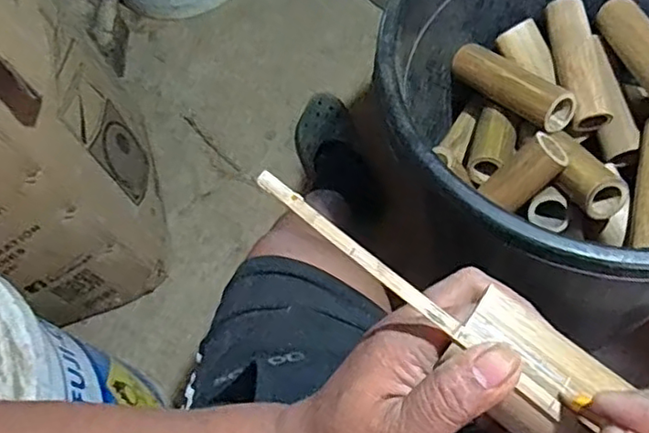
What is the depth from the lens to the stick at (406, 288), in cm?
26.3
